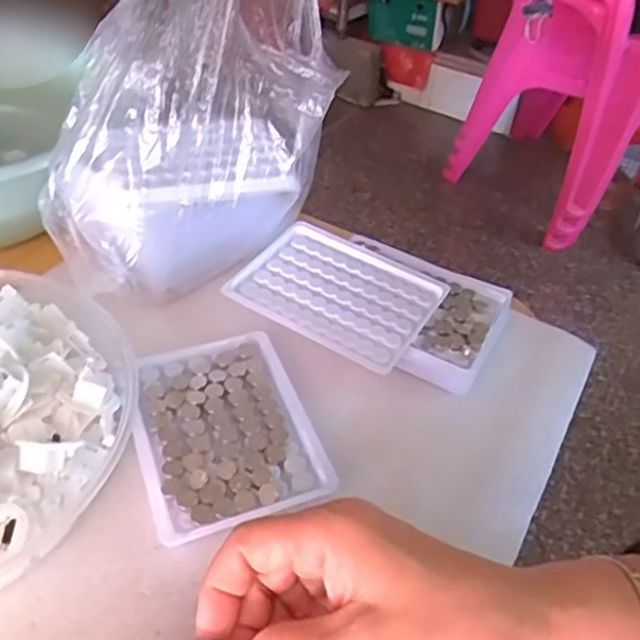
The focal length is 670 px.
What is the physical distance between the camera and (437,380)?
0.433m

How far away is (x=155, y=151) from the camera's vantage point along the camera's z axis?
398 millimetres

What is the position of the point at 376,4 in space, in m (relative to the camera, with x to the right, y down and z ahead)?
(0.200, -1.121, 2.347)

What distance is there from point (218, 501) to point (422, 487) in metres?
0.119

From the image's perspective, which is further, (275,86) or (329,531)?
(275,86)

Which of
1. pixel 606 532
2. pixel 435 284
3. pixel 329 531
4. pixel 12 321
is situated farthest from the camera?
pixel 606 532

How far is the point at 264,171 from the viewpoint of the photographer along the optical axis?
1.470 ft

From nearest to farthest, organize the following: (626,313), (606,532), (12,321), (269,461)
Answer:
1. (269,461)
2. (12,321)
3. (606,532)
4. (626,313)

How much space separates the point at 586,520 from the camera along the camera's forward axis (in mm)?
1220

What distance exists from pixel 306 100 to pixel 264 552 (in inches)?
10.56

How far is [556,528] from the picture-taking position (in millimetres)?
1213

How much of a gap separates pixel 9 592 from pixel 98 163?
9.64 inches

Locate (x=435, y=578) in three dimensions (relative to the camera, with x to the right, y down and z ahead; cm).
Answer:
(4.3, 9.5, 25.1)

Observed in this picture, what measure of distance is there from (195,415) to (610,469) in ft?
3.706

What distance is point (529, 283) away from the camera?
1.697 metres

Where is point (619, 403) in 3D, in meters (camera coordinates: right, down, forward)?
(0.643, 0.180, 1.445)

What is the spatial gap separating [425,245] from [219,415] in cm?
148.1

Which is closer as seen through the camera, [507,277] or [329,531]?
[329,531]

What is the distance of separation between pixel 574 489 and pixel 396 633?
44.57 inches

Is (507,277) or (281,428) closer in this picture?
(281,428)

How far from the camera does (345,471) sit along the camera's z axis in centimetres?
39.1

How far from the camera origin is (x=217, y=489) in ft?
1.192

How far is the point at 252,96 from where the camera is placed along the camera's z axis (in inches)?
16.31
